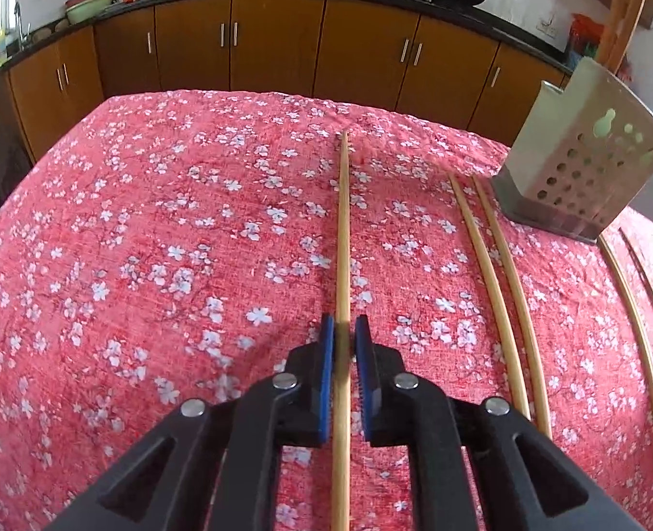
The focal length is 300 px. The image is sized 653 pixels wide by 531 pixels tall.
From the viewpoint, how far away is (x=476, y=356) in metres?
0.132

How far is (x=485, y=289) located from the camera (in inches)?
6.23

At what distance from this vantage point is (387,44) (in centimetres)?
95.1

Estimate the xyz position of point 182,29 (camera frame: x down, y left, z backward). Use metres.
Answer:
(-1.008, 0.650, -0.864)

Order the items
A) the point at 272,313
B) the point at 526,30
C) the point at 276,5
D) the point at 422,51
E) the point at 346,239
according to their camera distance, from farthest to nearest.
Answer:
the point at 526,30 → the point at 422,51 → the point at 276,5 → the point at 346,239 → the point at 272,313

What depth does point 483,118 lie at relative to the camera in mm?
1173

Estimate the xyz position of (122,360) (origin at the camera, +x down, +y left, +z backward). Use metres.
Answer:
(0.045, 0.095, -0.108)

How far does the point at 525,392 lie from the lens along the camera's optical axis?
117mm

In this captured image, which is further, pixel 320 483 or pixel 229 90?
pixel 229 90

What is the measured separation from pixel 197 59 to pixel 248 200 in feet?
4.308

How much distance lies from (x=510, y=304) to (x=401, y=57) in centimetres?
124.4

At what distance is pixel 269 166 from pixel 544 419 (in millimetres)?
235

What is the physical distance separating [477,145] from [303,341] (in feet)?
0.923

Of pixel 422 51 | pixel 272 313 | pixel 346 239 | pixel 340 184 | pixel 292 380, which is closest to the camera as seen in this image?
pixel 292 380

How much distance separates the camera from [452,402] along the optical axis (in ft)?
0.237

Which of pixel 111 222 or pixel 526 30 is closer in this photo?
pixel 111 222

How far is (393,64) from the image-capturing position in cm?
102.5

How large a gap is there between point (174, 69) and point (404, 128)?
1339 millimetres

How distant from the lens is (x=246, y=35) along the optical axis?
0.929 metres

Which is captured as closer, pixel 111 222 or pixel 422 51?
pixel 111 222

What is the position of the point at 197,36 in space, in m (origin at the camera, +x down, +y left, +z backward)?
(-0.972, 0.582, -0.906)

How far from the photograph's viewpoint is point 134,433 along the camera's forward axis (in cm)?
9.0

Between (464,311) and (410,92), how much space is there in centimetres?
129.6
